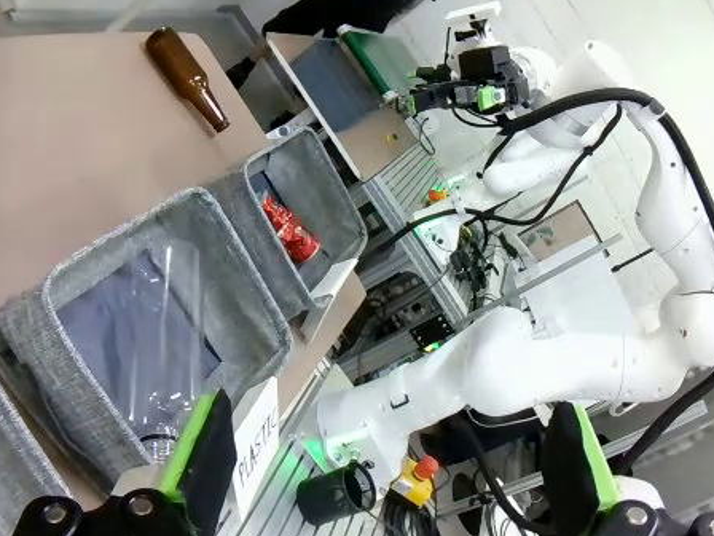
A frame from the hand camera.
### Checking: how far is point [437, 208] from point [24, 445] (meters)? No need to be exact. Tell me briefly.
About 1.7 m, straight-line.

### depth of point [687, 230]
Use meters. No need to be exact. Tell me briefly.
Approximately 0.6 m.

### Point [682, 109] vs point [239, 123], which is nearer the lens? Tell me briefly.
Going with point [239, 123].

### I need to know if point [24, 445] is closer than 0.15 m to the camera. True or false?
False

